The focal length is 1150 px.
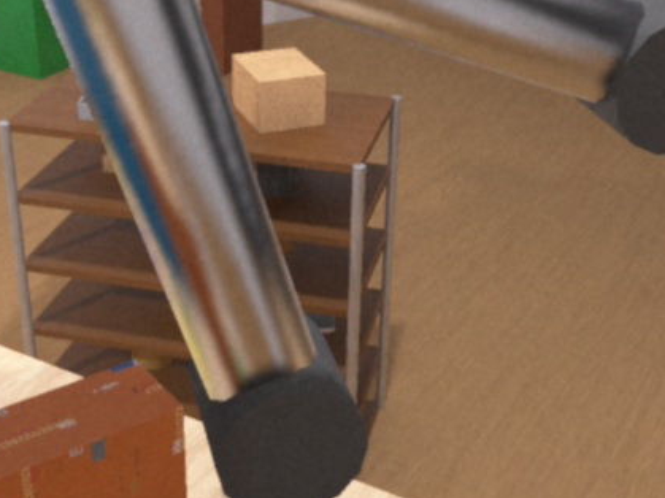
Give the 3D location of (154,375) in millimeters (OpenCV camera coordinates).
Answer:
(-351, 249, 2289)

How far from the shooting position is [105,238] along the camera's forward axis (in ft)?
7.222

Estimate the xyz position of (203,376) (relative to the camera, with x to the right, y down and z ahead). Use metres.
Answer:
(-0.089, 0.088, 0.803)

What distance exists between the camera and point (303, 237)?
1.944 metres

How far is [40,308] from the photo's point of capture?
278.5cm

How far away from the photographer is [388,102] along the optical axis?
6.911 feet

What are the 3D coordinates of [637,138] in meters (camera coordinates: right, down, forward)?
(0.228, -0.083, 0.860)

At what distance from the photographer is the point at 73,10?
644 millimetres

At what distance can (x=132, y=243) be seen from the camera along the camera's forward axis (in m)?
2.187

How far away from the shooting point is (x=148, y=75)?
663 mm

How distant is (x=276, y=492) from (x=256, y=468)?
0.028m

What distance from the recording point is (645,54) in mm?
828

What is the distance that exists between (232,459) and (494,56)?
1.080 feet

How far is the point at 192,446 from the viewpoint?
1.085 metres
